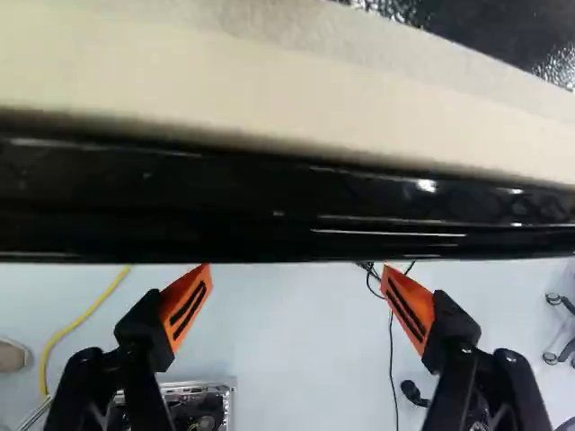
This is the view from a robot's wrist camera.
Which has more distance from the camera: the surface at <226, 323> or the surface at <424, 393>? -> the surface at <424, 393>
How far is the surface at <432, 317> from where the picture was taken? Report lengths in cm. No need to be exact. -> ~12 centimetres
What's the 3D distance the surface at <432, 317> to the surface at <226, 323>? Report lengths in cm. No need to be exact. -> ~84 centimetres
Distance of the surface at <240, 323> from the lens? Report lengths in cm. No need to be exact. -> ~83 centimetres
